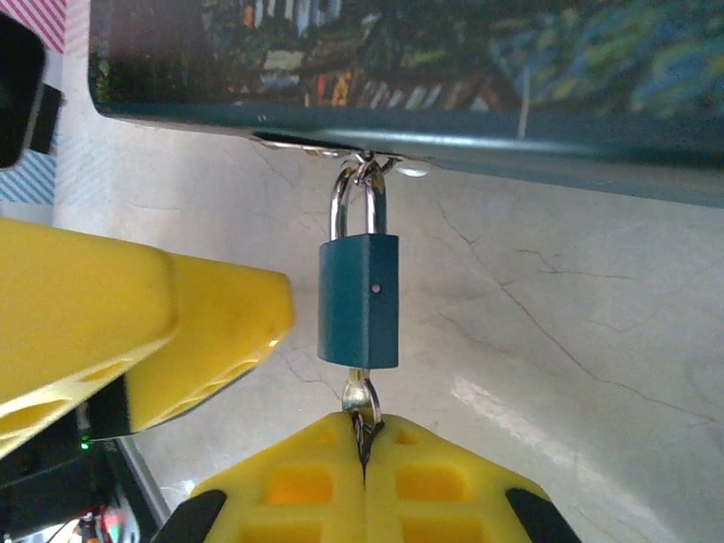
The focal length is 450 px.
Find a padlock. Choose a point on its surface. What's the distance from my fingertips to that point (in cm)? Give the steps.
Where the fingertips would meet: at (363, 440), depth ~ 9.3 cm
Padlock: at (358, 265), depth ~ 8.0 cm
Ahead = object depth - fingertip depth = 8.0 - 9.3 = -1.3 cm
Right of the fingertips ~ -0.1 cm
Down from the fingertips ~ -3.6 cm
Total distance = sqrt(ahead**2 + right**2 + down**2) = sqrt((-1.3)**2 + (-0.1)**2 + (-3.6)**2) = 3.8 cm
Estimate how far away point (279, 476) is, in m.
0.071
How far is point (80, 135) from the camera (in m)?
0.406
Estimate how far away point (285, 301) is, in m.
0.121
